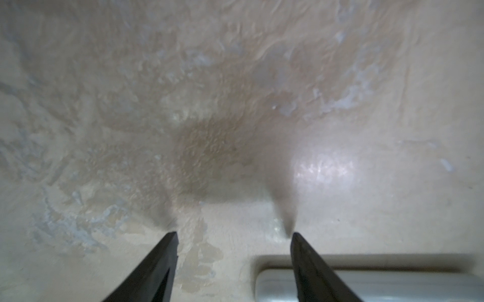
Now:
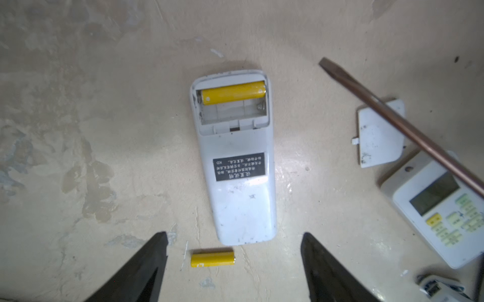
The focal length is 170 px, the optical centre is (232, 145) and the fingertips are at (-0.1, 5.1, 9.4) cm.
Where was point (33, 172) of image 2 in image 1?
[123, 238]
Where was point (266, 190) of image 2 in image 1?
out of view
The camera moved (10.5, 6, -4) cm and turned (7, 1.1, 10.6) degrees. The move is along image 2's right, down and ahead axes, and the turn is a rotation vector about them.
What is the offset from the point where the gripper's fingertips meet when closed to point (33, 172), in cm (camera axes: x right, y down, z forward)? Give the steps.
Same point in image 1: (123, 238)
Lens distortion: small
With the camera's turn undone = (123, 238) rotated by (-7, -1.1, -10.6) degrees = (131, 290)
Shift in y = 290 − 172 = 118 px
Pixels from centre = 290 − 145 = 145 px
Depth = (focal length × move down − pixels from centre × move ahead) / shift = (170 × 6 − 145 × (-4)) / 118 = (1020 − (-580)) / 118 = 1600 / 118 = 13.6 cm
Right of the camera ≈ -16.0 cm
Down from the camera ≈ 2.0 cm
From the fingertips = (right, down, depth) − fingertips = (-16.0, 2.0, 13.6) − (-0.1, 5.1, 9.4) = (-15.9, -3.1, 4.2) cm
Would closing now pinch that exact spot? no
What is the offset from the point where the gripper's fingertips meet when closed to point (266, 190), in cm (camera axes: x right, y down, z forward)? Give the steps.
Same point in image 1: out of view, so can't triangulate
Depth by eye ≈ 13.2 cm
Right of the camera ≈ 2.6 cm
Down from the camera ≈ 3.2 cm
From the fingertips = (right, down, depth) − fingertips = (2.6, 3.2, 13.2) − (-0.1, 5.1, 9.4) = (2.7, -1.9, 3.8) cm
Would closing now pinch that exact spot? no
